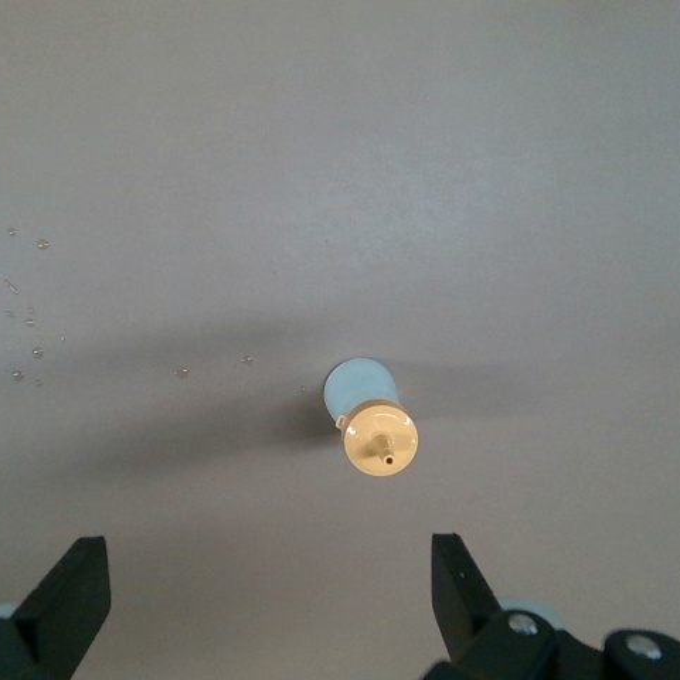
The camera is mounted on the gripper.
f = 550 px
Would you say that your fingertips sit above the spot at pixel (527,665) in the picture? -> yes
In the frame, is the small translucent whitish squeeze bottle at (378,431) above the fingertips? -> yes
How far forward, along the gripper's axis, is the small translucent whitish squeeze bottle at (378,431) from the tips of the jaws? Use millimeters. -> 224 mm
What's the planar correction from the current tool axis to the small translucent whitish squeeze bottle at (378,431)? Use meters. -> 0.063 m right, 0.030 m down
